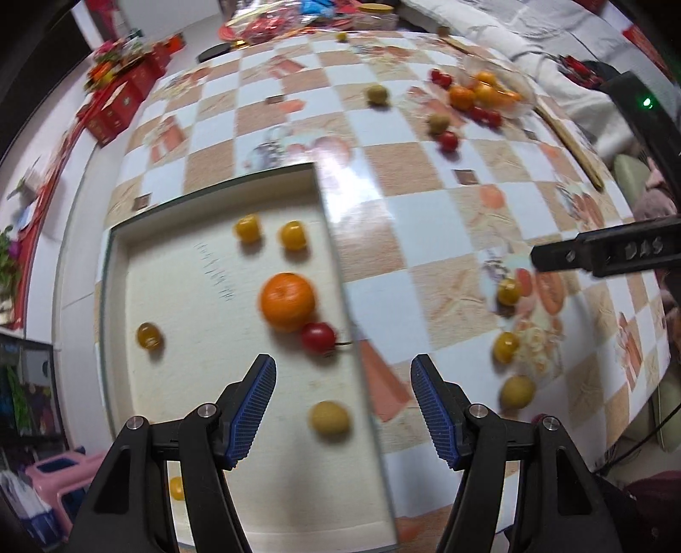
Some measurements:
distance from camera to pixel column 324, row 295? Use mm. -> 191 millimetres
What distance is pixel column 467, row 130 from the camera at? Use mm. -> 244 millimetres
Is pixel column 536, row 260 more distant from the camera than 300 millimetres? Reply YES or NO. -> NO
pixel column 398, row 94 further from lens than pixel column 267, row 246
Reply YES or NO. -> YES
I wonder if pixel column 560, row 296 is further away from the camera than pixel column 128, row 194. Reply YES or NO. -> NO
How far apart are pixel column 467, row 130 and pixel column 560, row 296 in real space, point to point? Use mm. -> 212 millimetres
